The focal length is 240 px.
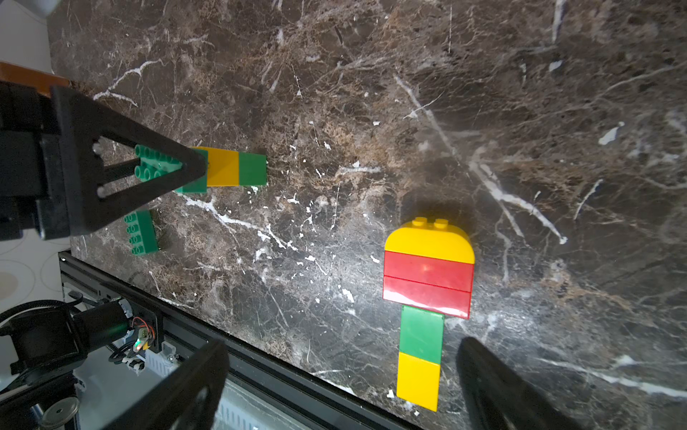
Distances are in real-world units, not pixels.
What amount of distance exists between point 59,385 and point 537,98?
1.02 m

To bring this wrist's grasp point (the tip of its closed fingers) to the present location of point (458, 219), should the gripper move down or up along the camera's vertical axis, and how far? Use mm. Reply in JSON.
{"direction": "up", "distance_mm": 46}

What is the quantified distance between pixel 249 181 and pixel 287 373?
0.22m

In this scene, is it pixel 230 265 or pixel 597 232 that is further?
pixel 230 265

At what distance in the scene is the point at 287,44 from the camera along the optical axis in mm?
246

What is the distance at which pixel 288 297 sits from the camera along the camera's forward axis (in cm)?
28.2

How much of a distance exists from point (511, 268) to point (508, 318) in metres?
0.04

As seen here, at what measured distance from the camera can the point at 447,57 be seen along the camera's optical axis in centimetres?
18.7

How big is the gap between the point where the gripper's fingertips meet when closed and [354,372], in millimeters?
192

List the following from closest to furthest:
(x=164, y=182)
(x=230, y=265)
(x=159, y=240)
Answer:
(x=164, y=182) < (x=230, y=265) < (x=159, y=240)

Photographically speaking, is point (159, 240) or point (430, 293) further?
point (159, 240)

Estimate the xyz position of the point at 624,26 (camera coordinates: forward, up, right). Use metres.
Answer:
(0.146, 0.106, 0.172)

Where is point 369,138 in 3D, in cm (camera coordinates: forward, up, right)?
(22.1, 6.5, 2.4)

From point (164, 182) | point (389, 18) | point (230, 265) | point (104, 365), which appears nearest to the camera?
point (164, 182)

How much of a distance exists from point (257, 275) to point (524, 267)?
0.27 metres

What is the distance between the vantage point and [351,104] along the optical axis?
0.22 meters

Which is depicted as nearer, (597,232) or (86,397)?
(597,232)

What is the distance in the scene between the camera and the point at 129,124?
134 millimetres

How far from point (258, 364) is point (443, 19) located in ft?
1.30

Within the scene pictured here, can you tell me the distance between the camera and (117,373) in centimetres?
49.5

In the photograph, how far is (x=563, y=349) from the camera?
0.18 m

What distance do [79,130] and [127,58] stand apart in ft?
1.24

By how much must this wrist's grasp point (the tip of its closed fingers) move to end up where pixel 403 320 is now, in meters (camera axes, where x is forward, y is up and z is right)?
(0.097, -0.029, 0.048)

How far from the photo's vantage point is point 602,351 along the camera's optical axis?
0.546ft

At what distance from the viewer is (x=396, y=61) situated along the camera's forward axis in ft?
0.67

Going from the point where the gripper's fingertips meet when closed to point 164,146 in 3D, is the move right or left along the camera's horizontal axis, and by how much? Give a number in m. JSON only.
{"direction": "left", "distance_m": 0.116}

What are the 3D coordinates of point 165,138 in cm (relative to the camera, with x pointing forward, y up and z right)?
(15.6, 4.5, -11.5)
